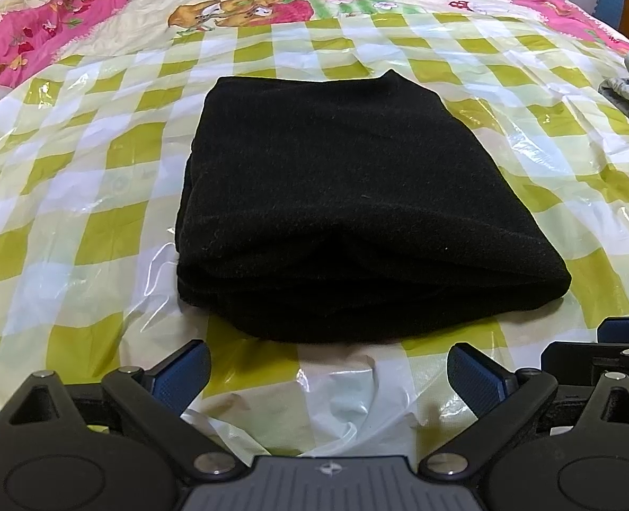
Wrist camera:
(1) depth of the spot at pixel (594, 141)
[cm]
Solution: 33.2 centimetres from the camera.
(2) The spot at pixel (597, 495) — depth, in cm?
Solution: That's 4.1 centimetres.
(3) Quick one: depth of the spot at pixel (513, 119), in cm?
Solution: About 36.1 centimetres from the camera.
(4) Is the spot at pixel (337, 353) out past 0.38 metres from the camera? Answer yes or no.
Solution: no
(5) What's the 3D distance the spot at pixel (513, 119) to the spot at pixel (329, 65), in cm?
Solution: Somewhere around 23.1 centimetres.
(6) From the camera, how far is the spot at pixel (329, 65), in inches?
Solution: Maybe 17.8 inches.
